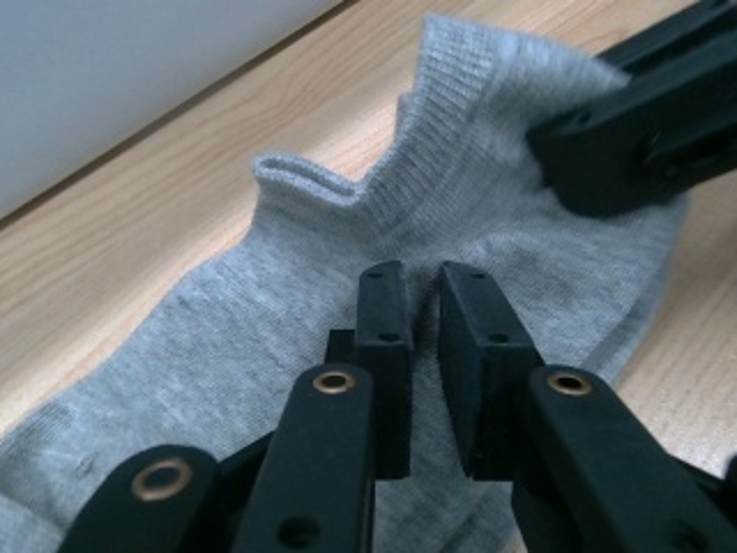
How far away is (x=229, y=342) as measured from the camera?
0.329ft

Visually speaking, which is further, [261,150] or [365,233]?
[261,150]

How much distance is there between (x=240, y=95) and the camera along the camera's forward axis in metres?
0.160

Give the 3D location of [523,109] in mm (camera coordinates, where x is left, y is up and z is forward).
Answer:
(-27, 29, 87)

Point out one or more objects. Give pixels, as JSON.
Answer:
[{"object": "grey knitted ankle sock", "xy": [346, 312]}]

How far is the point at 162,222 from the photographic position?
5.33 inches

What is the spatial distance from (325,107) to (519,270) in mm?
88

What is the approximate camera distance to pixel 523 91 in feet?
0.275

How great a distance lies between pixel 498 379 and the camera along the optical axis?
6.2 cm

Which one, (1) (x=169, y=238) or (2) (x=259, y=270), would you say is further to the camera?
(1) (x=169, y=238)

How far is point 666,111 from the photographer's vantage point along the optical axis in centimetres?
9.0

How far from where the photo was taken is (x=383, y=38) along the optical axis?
0.172 metres

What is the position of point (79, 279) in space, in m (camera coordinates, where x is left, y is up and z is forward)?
(0.074, -0.001, 0.127)

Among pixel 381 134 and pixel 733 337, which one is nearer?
pixel 733 337

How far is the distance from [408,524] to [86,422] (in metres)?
0.062

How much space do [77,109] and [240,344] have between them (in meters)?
0.082

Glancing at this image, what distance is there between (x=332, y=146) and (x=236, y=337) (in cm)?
7.1

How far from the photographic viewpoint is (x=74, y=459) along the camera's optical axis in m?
0.088
